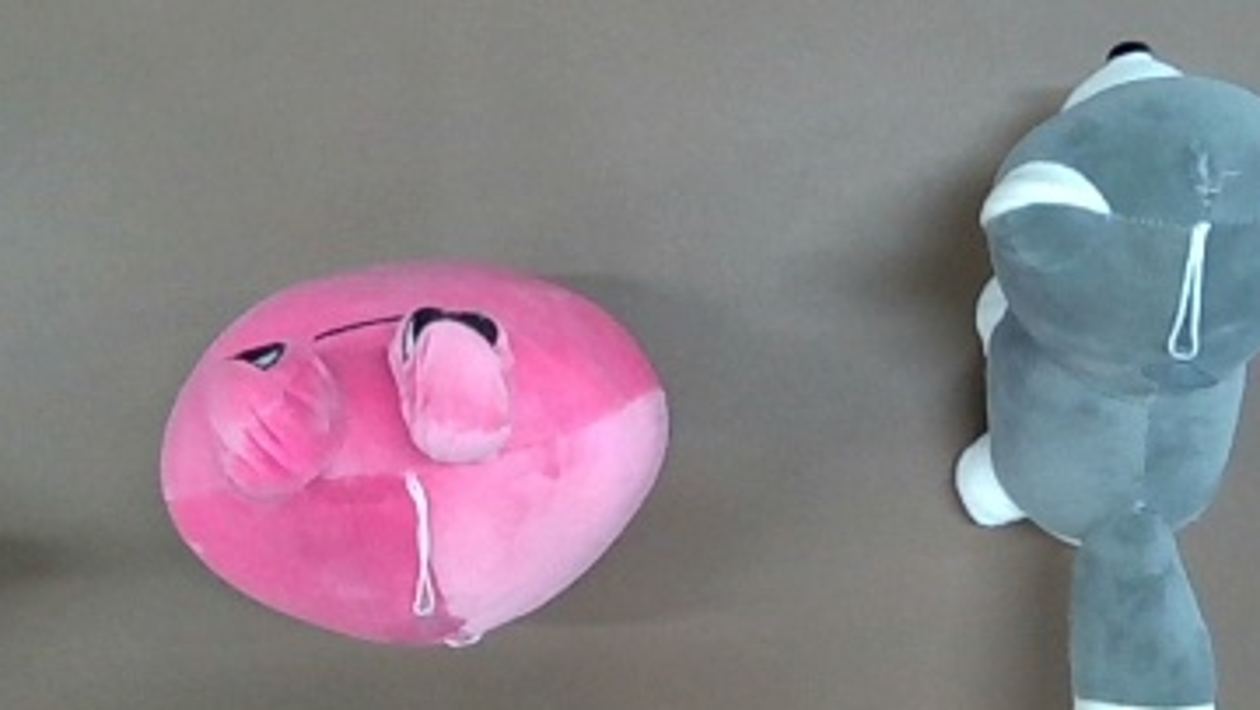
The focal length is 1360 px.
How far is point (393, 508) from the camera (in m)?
0.456
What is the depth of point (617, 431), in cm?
50.2
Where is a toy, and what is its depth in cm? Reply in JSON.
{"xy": [407, 445], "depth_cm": 44.5}
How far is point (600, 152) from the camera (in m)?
0.595
